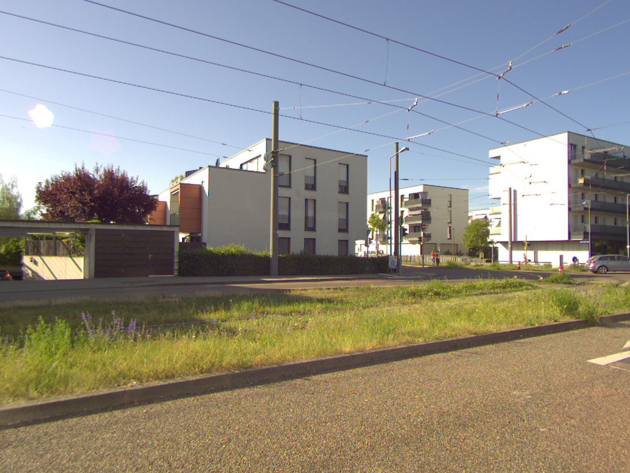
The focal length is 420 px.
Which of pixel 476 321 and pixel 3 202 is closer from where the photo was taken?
pixel 476 321

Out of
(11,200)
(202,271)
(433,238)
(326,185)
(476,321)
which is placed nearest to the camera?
(476,321)

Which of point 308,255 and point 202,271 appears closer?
point 202,271

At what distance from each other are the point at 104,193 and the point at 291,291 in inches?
717

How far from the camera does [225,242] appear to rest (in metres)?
27.1

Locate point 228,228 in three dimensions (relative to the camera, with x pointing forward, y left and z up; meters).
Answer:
(27.24, 5.76, 0.49)

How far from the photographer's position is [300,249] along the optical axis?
26.5 meters

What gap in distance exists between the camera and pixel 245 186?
28030mm

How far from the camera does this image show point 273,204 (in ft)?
80.1

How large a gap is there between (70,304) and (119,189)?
19.8 meters

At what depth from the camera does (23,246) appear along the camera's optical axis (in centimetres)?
2770

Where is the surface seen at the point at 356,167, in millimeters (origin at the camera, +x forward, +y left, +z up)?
(33995, -3233, 5369)

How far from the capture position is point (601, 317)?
9.13 metres

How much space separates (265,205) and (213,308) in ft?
64.0

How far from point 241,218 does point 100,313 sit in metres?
19.4

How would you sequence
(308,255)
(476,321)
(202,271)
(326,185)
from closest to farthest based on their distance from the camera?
1. (476,321)
2. (202,271)
3. (308,255)
4. (326,185)

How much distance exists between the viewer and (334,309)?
32.3 ft

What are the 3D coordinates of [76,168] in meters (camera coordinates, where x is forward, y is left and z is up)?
(29.58, 17.67, 4.83)

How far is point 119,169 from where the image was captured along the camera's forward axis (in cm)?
2876

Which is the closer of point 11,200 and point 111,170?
point 111,170

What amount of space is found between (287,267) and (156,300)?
1428cm

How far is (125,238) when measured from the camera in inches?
891

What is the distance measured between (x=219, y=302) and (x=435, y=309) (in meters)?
5.20
